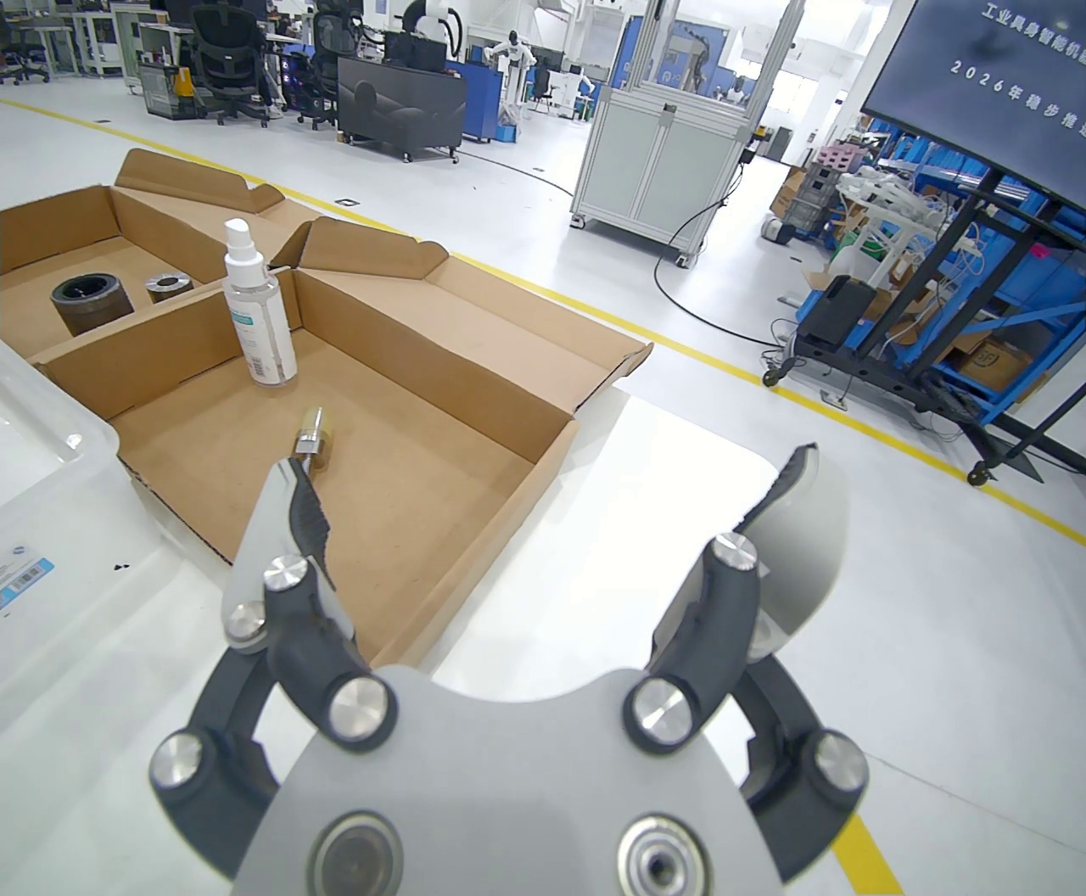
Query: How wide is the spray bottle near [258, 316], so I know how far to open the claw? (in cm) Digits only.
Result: 4.2
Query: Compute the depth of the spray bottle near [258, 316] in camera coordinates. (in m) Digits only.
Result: 0.327
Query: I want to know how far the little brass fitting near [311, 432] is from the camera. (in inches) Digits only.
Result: 12.8
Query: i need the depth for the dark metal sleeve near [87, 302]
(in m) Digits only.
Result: 0.310
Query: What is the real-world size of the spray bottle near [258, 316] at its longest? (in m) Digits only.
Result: 0.141
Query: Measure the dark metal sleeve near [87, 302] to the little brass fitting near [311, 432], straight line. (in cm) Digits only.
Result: 21.8
